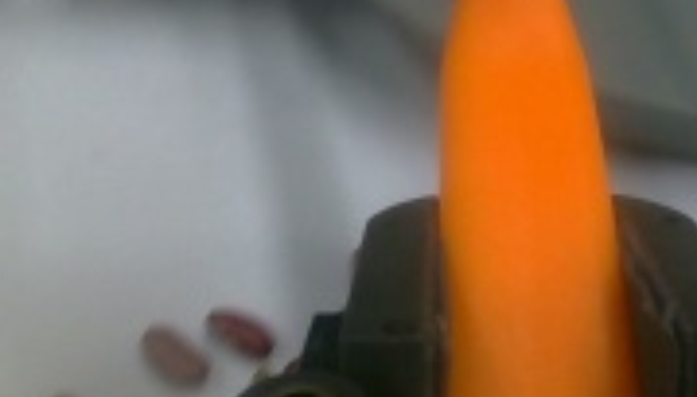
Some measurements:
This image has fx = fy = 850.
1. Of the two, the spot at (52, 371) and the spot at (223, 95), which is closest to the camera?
the spot at (52, 371)
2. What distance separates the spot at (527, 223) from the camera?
8.9 cm
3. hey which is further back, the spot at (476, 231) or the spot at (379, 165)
the spot at (379, 165)
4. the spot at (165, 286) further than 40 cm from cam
no
